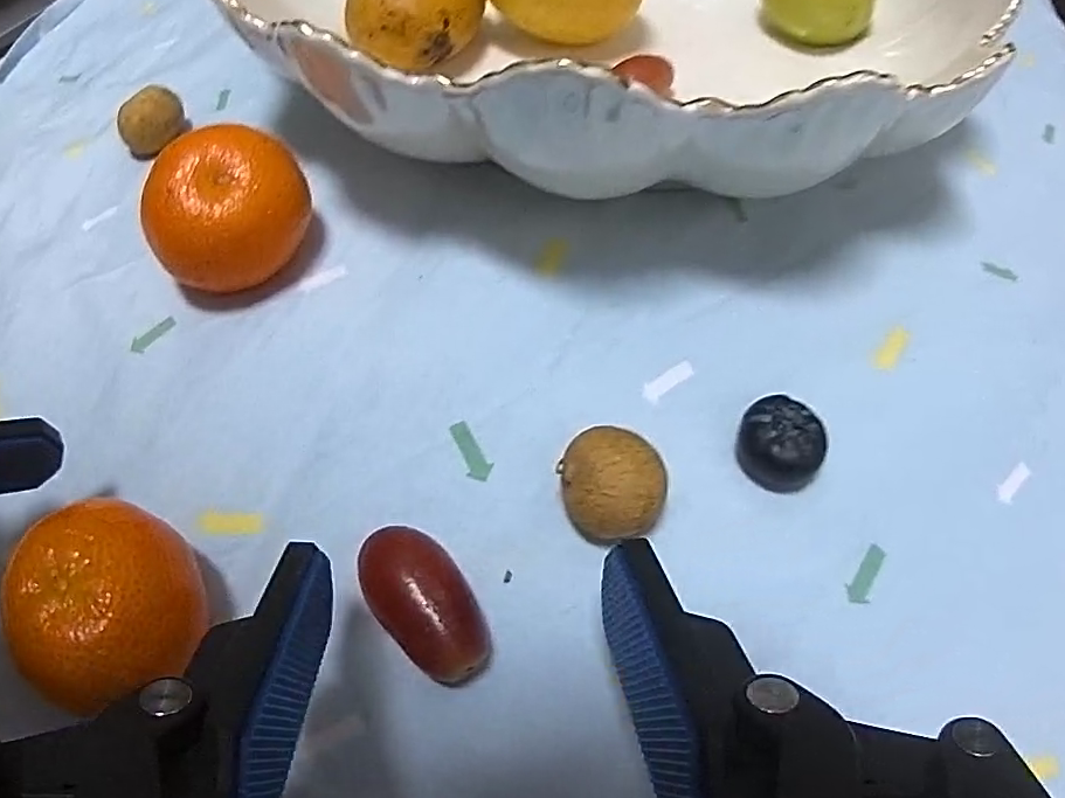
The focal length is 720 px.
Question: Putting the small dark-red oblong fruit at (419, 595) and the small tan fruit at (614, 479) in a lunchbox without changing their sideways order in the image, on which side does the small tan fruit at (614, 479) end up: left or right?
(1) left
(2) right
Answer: 2

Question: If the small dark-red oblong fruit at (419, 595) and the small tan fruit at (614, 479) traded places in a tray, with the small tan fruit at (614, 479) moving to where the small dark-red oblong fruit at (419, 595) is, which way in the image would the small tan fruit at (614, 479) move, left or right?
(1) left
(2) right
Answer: 1

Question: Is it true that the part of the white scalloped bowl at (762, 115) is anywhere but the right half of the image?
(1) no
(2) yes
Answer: 1

